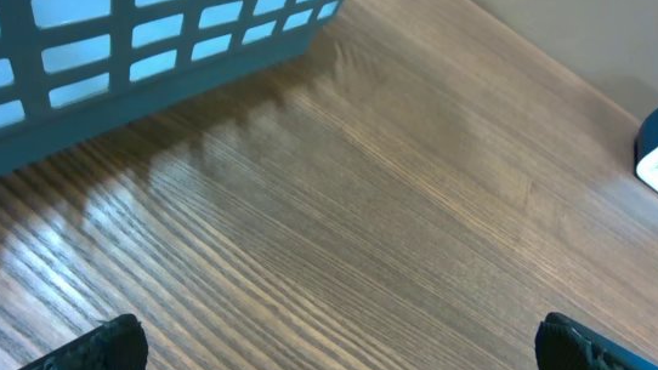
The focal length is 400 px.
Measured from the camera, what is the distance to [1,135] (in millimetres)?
172

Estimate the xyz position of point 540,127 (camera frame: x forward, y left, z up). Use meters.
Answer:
(0.417, -0.229, 0.062)

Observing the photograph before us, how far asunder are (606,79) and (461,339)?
484mm

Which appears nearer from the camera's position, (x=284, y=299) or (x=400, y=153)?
(x=284, y=299)

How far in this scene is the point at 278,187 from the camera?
0.835 feet

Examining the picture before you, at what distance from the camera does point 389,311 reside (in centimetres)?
23.2

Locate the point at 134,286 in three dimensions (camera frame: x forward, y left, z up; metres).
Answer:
(0.193, 0.094, -0.050)

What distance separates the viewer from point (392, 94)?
13.96 inches

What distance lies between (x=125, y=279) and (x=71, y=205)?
0.050 meters

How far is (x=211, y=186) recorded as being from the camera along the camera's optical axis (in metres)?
0.239

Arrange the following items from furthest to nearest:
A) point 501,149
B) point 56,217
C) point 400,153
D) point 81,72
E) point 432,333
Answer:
1. point 501,149
2. point 400,153
3. point 432,333
4. point 56,217
5. point 81,72

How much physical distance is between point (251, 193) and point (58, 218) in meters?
0.099

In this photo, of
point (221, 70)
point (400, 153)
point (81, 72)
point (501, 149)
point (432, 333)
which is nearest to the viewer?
point (81, 72)

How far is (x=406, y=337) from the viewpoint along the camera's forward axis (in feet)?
0.740

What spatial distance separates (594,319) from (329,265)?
214mm

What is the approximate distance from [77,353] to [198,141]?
0.632 feet

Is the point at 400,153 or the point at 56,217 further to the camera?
the point at 400,153

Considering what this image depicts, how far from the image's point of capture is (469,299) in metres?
0.257

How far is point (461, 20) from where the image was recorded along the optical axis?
0.497 meters

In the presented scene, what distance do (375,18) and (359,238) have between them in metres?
0.270

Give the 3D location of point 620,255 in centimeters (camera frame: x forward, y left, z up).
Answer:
(34.3, -26.5, -6.4)

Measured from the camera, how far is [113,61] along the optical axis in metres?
0.180

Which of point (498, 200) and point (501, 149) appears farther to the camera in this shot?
point (501, 149)
